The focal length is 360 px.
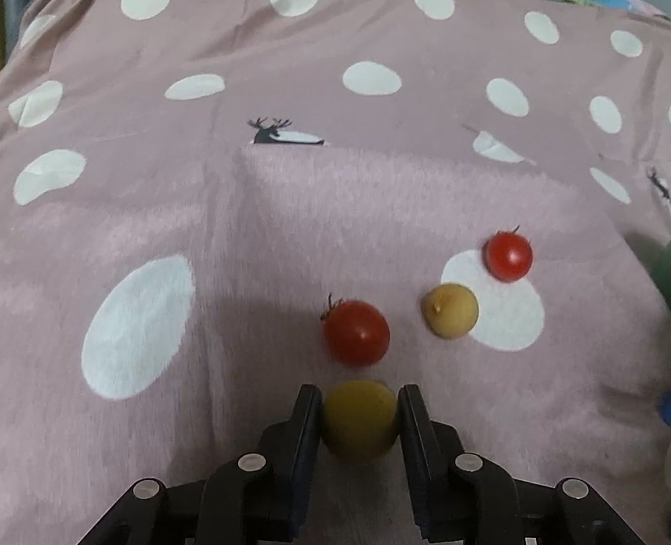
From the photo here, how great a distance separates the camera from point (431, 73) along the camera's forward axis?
399 millimetres

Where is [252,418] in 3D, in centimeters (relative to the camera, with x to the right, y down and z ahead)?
(-2.9, 5.0, 11.4)

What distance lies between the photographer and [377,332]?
0.144 metres

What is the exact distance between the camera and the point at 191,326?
0.401 ft

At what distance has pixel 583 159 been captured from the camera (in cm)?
38.0

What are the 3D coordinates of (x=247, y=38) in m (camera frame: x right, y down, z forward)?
(-0.114, -0.295, 0.370)

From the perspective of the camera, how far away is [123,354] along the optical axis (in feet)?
0.413

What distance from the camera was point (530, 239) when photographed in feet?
0.740

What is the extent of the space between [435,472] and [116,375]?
12.2cm

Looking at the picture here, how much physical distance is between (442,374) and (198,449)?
0.112m

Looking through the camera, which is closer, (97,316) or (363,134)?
(97,316)

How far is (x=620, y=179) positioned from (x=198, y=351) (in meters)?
0.545

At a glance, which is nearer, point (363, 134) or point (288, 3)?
point (363, 134)

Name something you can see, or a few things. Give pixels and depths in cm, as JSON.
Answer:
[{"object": "pink spotted cloth", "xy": [190, 208], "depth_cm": 17.6}, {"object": "red tomato", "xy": [356, 333], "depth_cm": 14.1}, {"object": "yellow tomato", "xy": [449, 311], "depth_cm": 15.9}, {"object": "yellow-green cherry tomato", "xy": [358, 420], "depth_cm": 10.1}]

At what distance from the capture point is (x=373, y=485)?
0.389 ft

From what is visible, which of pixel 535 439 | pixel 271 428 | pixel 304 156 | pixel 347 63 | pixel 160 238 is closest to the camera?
pixel 271 428

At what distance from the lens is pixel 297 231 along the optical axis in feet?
0.630

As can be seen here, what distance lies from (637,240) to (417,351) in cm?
31.2
